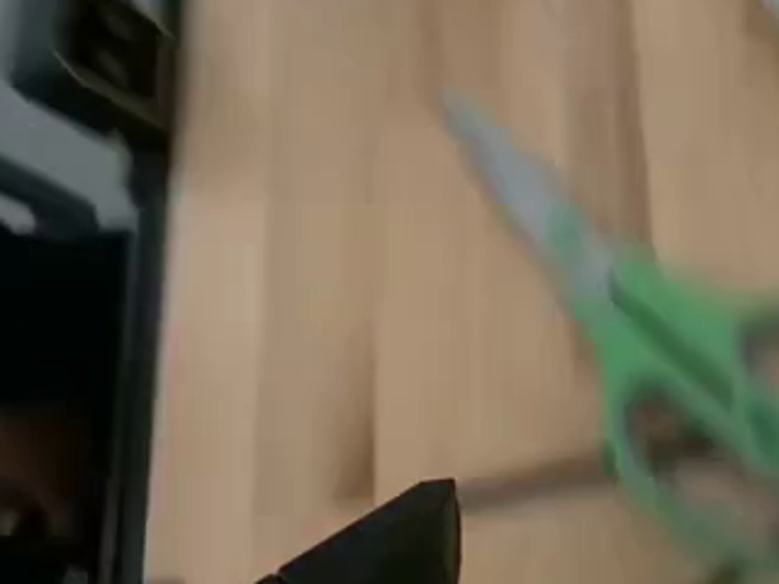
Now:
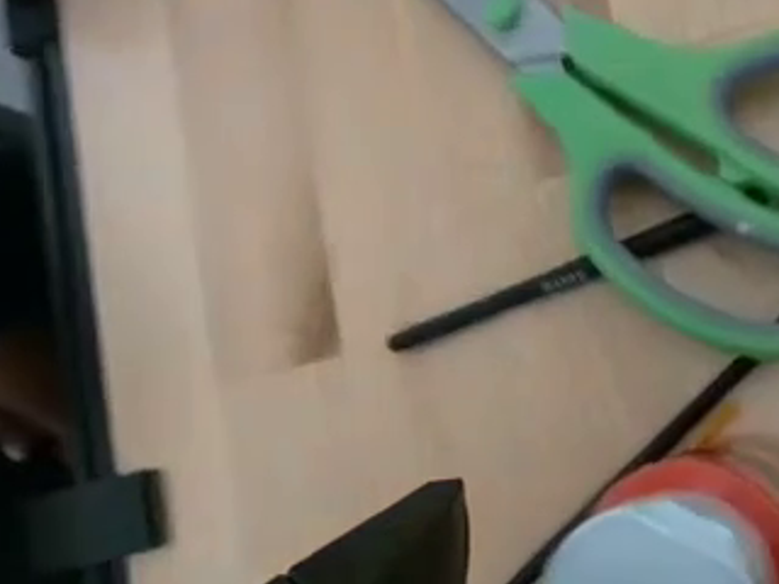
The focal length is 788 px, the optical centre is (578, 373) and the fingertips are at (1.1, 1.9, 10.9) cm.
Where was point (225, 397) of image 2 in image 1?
[257, 525]
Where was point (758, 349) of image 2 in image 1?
[749, 566]
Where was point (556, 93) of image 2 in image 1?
[598, 311]
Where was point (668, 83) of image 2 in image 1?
[697, 319]
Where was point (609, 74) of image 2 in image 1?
[648, 301]
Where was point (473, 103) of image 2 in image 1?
[523, 306]
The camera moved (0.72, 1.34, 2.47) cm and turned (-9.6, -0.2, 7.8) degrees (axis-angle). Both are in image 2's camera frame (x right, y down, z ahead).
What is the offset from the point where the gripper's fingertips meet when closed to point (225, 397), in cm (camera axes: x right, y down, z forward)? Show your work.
In image 1: (257, 525)
Lens distortion: small
Corrected for the turn = (257, 525) rotated by (9.6, 0.2, -7.8) degrees = (281, 432)
Shift in x = 281 - 225 = 56 px
Pixels from centre = 281 - 578 = -297 px
Depth = (focal length × move right - pixels from centre × move ahead) / shift = (788 × 0.72 - (-297) × 2.47) / 56 = (567.36 - (-733.59)) / 56 = 1300.95 / 56 = 23.2 cm
Right of the camera = (x - centre x) × depth / focal length = (225 - 578) × 23.2 / 788 = -10.4 cm
Down from the camera = (y - centre y) × depth / focal length = (397 - 373) × 23.2 / 788 = 0.7 cm
From the fingertips = (right, down, depth) - fingertips = (-10.4, 0.7, 23.2) - (1.1, 1.9, 10.9) = (-11.5, -1.2, 12.3) cm
Is that point where the fingertips would close? no
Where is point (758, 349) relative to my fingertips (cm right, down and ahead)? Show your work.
In image 1: (749, 566)
Lens distortion: small
Corrected for the turn = (749, 566) rotated by (9.6, 0.2, -7.8) degrees = (763, 406)
Shift in y = 406 - 349 = 57 px
Pixels from centre = 406 - 373 = 33 px
Depth = (focal length × move down - pixels from centre × move ahead) / shift = (788 × 1.34 - 33 × 2.47) / 57 = (1055.92 - 81.51) / 57 = 974.41 / 57 = 17.1 cm
Right of the camera = (x - centre x) × depth / focal length = (758 - 578) × 17.1 / 788 = 3.9 cm
Down from the camera = (y - centre y) × depth / focal length = (349 - 373) × 17.1 / 788 = -0.5 cm
From the fingertips = (right, down, depth) - fingertips = (3.9, -0.5, 17.1) - (1.1, 1.9, 10.9) = (2.8, -2.4, 6.2) cm
Is that point where the fingertips would close? no
